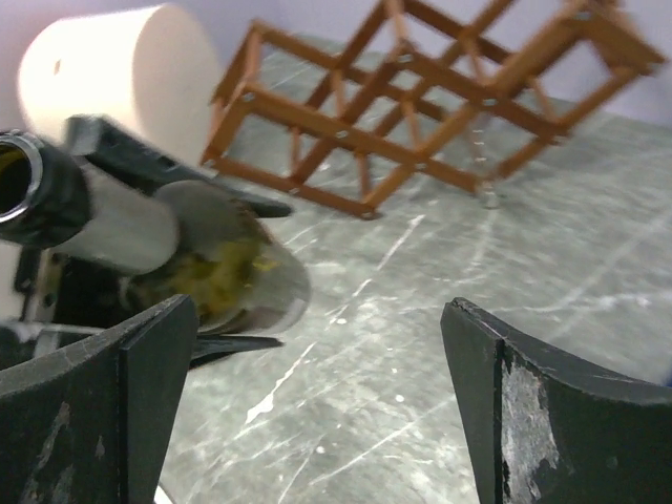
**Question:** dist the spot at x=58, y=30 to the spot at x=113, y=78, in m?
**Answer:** 0.140 m.

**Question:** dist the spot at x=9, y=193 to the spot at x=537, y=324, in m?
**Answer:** 0.471 m.

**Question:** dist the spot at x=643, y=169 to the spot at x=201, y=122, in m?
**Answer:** 0.590 m.

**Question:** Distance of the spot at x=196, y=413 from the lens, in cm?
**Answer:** 51.1 cm.

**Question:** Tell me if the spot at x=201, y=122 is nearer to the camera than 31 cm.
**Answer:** No.

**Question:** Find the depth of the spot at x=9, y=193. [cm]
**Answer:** 11.9 cm.

